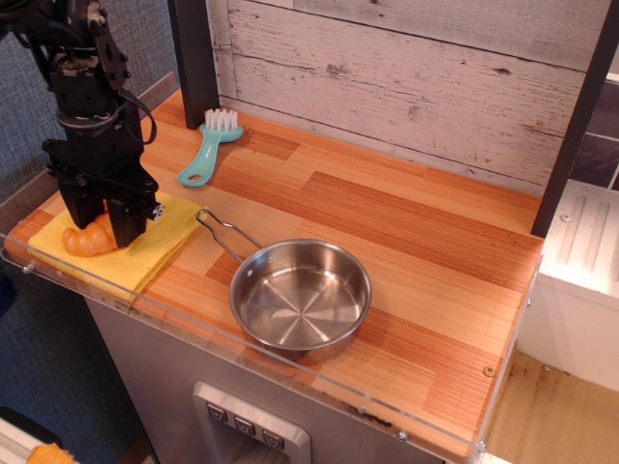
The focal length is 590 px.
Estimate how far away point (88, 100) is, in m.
0.379
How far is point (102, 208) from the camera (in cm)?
48.0
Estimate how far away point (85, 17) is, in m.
0.341
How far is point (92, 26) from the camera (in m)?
0.345
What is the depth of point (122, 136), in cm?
41.8
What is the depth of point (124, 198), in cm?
42.2
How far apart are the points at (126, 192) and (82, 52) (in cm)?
9.8
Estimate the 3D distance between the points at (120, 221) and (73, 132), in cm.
7.1
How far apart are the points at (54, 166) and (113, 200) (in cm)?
6.7
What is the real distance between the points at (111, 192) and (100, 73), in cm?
9.1
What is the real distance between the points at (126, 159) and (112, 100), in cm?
4.6
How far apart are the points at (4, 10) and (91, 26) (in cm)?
7.0
